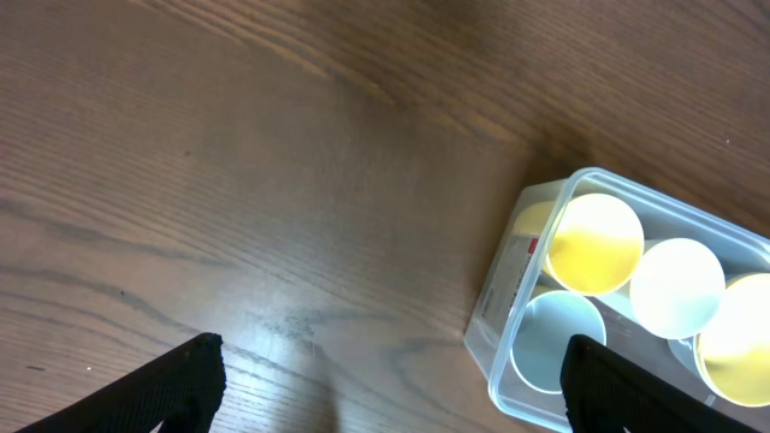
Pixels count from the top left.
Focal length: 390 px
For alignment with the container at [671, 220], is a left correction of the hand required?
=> nope
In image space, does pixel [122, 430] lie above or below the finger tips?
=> below
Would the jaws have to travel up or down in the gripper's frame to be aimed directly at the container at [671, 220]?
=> down
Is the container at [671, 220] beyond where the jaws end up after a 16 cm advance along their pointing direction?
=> yep
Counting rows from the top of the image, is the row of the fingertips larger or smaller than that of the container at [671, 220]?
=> larger
